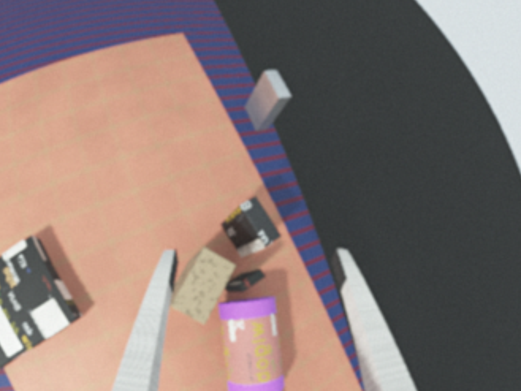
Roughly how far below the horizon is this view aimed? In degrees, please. 61°
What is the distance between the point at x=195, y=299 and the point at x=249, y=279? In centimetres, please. 7 cm
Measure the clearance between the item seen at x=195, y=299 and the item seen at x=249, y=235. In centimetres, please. 4 cm
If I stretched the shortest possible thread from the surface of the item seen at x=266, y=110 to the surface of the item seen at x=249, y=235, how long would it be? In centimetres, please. 12 cm
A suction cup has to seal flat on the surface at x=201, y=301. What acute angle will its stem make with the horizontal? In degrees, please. 90°
